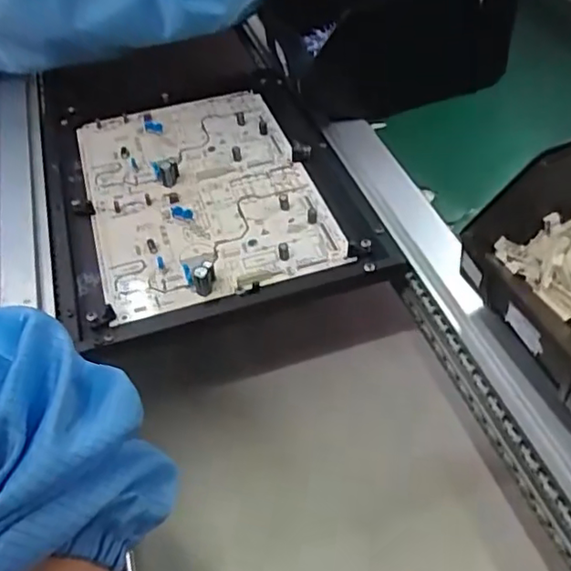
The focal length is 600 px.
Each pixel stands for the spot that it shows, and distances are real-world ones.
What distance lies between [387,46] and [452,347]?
0.385 m

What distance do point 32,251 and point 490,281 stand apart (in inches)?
15.19

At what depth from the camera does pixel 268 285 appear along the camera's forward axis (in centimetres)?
46.9

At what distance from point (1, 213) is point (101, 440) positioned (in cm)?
36.1

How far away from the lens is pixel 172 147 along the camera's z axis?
0.610 metres

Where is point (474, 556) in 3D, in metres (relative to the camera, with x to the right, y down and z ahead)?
(0.129, 0.185, 0.410)

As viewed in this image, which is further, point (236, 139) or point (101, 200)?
point (236, 139)

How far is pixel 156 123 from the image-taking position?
62.4 cm

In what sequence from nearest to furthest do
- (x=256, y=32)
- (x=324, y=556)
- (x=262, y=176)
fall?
1. (x=324, y=556)
2. (x=262, y=176)
3. (x=256, y=32)

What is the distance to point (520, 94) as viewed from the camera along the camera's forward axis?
62.4 cm

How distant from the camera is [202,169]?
58.4cm

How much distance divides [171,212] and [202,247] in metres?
0.053

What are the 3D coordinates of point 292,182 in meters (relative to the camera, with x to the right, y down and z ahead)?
(0.006, -0.096, 0.563)

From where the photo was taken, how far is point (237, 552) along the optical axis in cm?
43.0

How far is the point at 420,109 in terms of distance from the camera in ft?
2.097

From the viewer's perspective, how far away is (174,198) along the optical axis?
55.2cm

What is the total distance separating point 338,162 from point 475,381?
25.2 cm

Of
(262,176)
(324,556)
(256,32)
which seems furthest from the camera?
(256,32)

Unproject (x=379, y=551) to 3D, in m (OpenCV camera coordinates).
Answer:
(0.066, 0.186, 0.422)

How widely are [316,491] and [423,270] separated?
18.6cm

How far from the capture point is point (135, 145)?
62.0 cm

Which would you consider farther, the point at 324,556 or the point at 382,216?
the point at 382,216

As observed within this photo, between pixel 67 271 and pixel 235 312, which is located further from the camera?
pixel 67 271
